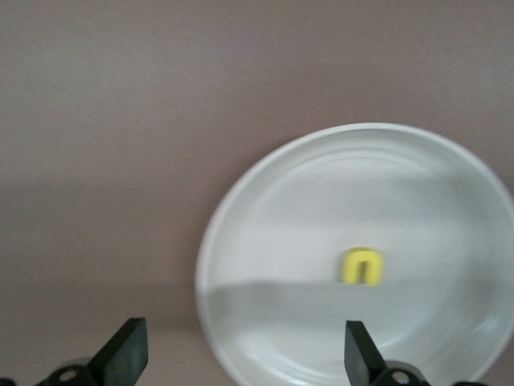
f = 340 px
From the wrist camera's point of view, how high or low is the beige plate located at column 250, row 212 relative to the gripper's aim?
a: up by 50 mm
b: down by 50 mm
a
Distance the end effector must still advance to draw level with the beige plate located at column 250, row 212?
a: 51 mm
b: 106 mm
a
